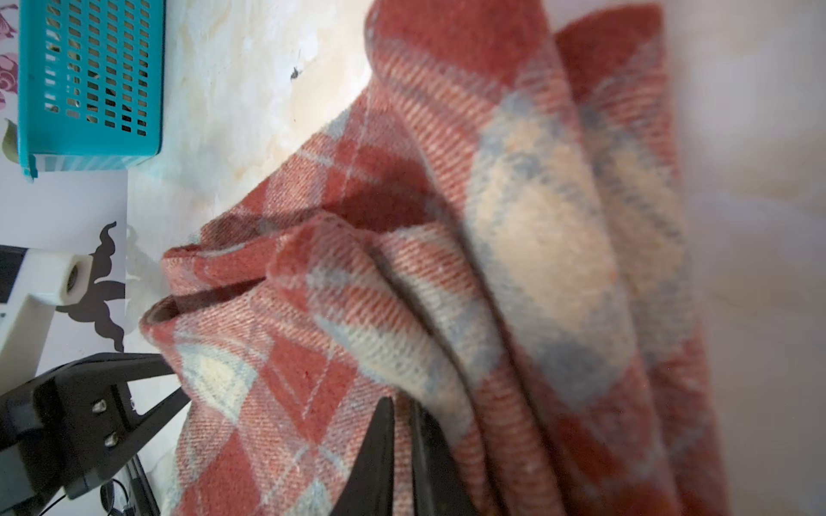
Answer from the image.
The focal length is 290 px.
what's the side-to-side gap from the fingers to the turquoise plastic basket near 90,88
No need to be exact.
It's 33 centimetres to the left.
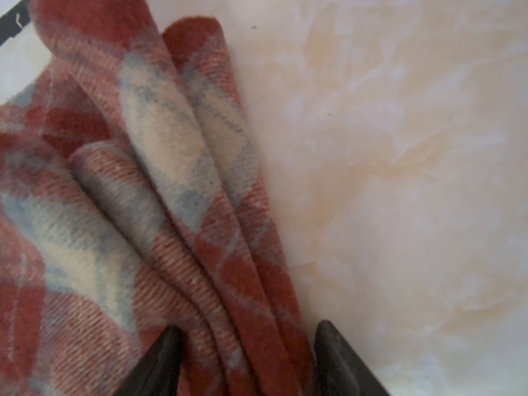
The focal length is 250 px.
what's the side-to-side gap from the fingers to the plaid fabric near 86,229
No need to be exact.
It's 6 centimetres to the left.
